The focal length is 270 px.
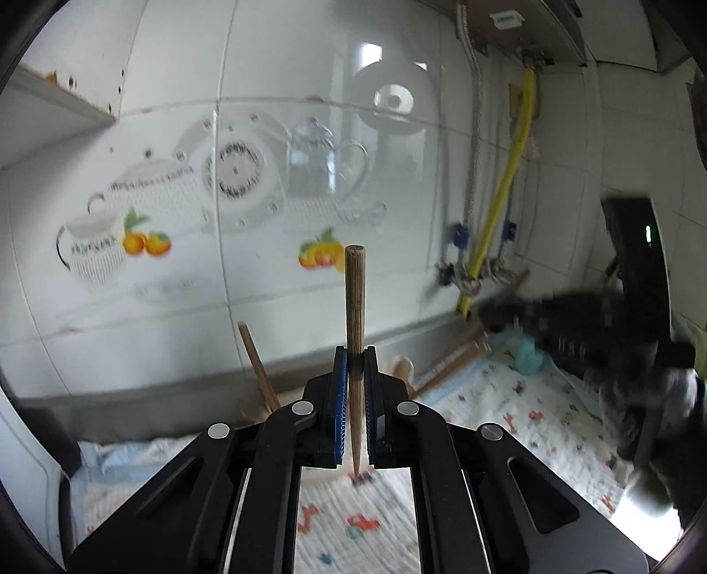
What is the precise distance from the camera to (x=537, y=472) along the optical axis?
0.148 ft

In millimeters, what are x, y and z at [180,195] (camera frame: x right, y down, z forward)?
(-197, -101, 245)

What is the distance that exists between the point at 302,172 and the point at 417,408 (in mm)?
302

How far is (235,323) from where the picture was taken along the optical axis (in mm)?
338

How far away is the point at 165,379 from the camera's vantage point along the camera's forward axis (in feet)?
1.010

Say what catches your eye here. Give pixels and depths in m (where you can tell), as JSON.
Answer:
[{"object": "wooden chopstick", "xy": [354, 309]}, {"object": "printed cloth", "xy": [508, 411], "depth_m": 0.423}]

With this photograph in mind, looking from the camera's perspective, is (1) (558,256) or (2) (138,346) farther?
(1) (558,256)

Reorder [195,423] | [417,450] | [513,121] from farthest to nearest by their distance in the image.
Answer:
[513,121], [195,423], [417,450]

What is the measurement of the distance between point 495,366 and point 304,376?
0.430m

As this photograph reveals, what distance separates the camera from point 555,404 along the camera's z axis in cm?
41.8

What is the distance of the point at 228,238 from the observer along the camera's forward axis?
0.295 meters

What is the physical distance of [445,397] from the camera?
473mm

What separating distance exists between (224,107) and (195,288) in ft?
0.715

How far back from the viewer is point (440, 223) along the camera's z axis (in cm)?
45.2

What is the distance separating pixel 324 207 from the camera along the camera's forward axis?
1.118ft

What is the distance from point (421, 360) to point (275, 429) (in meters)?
0.496

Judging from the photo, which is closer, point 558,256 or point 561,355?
point 561,355

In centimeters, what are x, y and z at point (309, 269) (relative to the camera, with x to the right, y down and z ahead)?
(-6.3, -2.2, 36.4)
